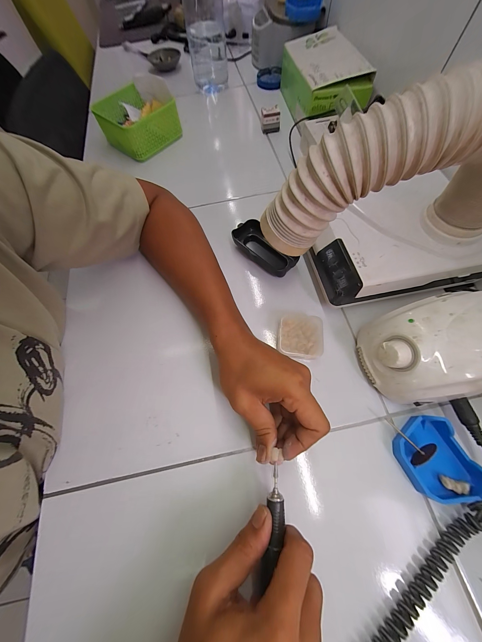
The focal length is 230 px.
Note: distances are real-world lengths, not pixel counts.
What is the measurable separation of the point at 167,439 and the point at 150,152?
54.6cm

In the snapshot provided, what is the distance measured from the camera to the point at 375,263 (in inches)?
10.80

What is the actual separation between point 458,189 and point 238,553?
0.39 m

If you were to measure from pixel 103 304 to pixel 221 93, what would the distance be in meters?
0.67

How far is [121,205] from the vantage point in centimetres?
28.8

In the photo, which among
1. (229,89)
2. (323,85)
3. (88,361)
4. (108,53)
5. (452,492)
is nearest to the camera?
(452,492)

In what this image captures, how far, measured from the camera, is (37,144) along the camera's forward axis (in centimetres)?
23.1

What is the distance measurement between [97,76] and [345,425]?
4.459 feet

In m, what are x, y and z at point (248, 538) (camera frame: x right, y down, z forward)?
(0.006, 0.182, 0.194)

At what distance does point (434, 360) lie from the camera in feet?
0.74

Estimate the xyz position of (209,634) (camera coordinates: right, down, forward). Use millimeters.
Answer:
(-21, 208, 154)

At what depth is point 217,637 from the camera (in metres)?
0.15

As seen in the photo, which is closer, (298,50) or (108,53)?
(298,50)

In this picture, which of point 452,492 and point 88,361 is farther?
point 88,361

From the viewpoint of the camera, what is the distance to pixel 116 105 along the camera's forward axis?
484mm

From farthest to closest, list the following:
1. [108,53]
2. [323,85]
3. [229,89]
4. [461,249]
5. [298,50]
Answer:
[108,53], [229,89], [298,50], [323,85], [461,249]

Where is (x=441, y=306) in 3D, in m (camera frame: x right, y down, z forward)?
(0.207, -0.015, 0.240)

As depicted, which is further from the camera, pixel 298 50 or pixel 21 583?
pixel 21 583

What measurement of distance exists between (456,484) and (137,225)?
46.9 cm

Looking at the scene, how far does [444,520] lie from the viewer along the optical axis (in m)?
0.23

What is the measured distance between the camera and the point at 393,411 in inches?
10.76

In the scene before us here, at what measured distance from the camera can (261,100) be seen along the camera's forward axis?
24.15 inches

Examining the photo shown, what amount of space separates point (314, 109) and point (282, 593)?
66.4cm
